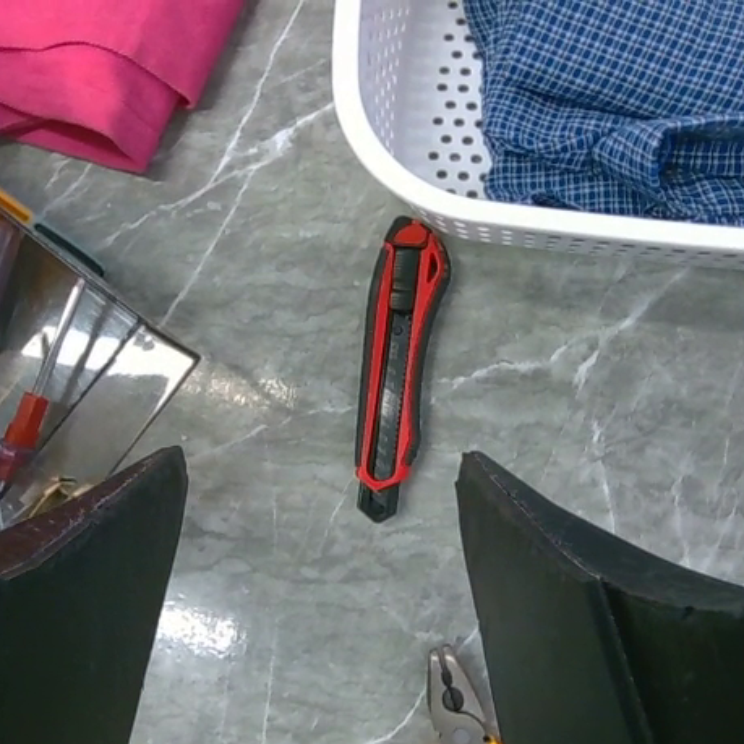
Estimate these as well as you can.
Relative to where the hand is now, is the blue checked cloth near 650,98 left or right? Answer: right
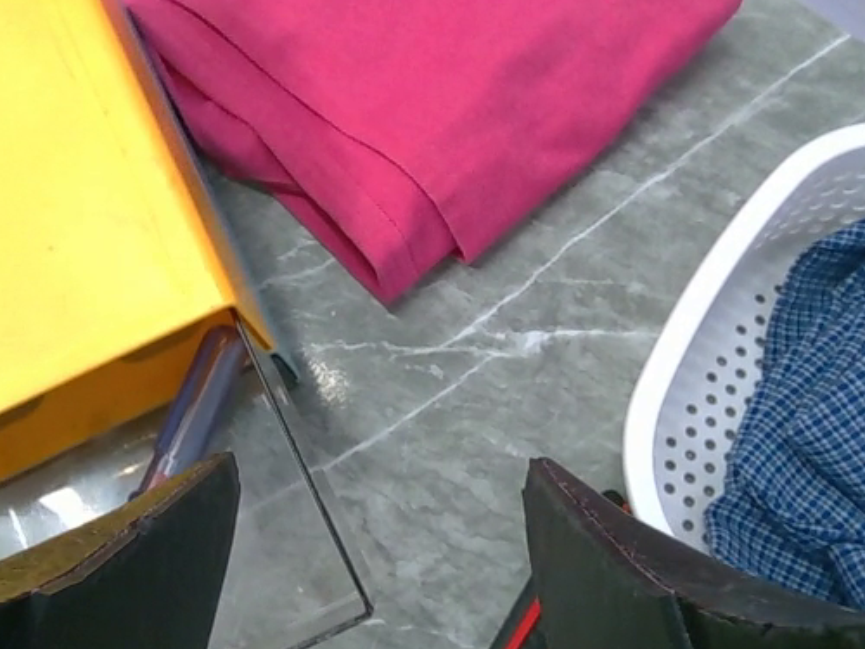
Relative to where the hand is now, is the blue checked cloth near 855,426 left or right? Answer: right
